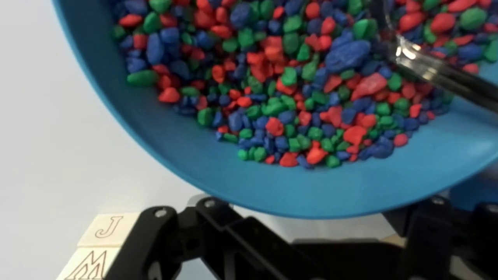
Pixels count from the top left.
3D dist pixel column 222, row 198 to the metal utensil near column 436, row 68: 98mm
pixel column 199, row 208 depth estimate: 114mm
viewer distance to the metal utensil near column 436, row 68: 111mm
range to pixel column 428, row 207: 112mm
